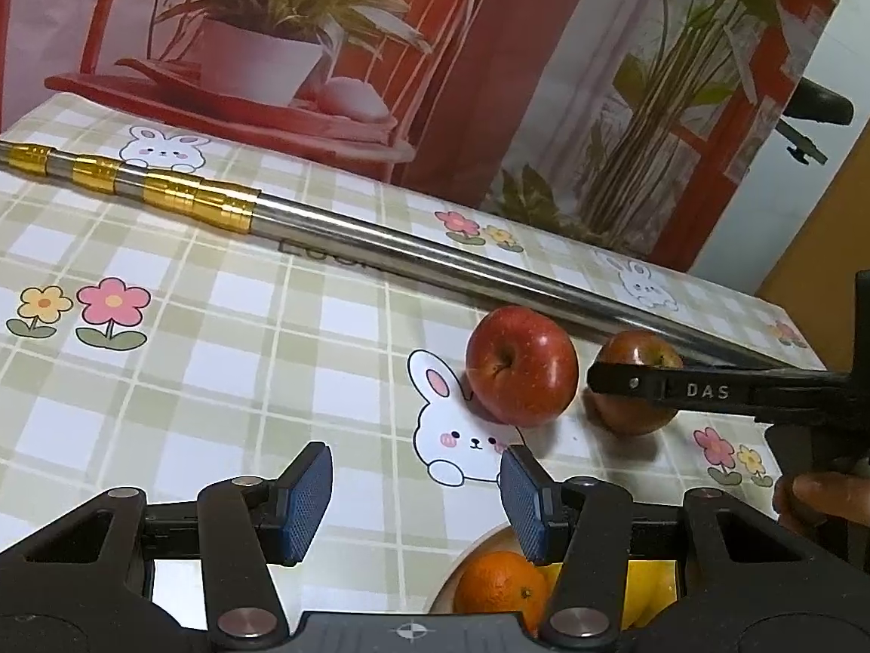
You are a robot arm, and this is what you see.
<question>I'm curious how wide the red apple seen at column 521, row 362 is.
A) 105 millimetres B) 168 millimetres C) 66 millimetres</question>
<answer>C</answer>
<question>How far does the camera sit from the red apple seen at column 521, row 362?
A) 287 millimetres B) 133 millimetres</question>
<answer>A</answer>
